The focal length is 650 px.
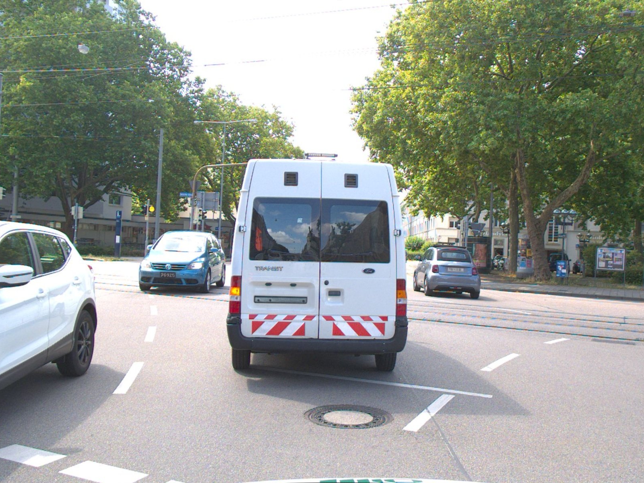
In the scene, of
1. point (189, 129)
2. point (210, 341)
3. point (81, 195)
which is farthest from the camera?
point (81, 195)

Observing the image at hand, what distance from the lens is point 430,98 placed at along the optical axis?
3338cm

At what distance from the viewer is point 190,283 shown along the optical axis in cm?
1657

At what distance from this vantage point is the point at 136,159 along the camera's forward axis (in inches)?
1975

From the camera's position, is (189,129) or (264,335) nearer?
(264,335)

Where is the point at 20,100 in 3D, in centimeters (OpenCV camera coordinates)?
(-2111, -939, 4592)

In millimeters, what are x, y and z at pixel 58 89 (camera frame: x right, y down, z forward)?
(-18508, -10214, 46040)

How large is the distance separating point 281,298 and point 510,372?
3.00m

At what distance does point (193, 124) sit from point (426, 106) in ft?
92.8

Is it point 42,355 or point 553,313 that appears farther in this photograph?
point 553,313

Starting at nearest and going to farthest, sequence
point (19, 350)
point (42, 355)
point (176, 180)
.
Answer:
1. point (19, 350)
2. point (42, 355)
3. point (176, 180)

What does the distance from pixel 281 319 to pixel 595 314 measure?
1144cm

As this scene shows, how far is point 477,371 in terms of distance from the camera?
7734mm

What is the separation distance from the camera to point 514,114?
30358mm

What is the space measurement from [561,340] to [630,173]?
3598 centimetres

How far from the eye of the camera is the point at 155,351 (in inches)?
338

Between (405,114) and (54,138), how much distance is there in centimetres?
2712

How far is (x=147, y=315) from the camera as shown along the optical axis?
12.1 metres

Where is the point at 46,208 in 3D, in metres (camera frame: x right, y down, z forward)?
(-29.30, -3.37, 69.86)

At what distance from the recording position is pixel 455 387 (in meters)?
6.83

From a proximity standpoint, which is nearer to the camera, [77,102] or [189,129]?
[77,102]

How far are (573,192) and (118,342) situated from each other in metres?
39.2

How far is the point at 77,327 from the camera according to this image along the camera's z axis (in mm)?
6657
